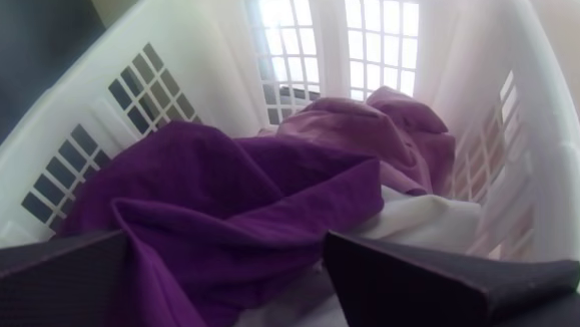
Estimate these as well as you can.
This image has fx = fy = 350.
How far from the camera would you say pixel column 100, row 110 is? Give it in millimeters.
299 millimeters.
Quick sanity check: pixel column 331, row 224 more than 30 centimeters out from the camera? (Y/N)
N.
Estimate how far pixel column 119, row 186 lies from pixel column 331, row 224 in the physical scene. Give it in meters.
0.159 meters.
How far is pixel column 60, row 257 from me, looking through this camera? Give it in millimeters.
61 millimeters.
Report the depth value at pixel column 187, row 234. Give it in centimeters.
19.0 centimeters.
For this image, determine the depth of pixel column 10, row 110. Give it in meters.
0.632 meters.
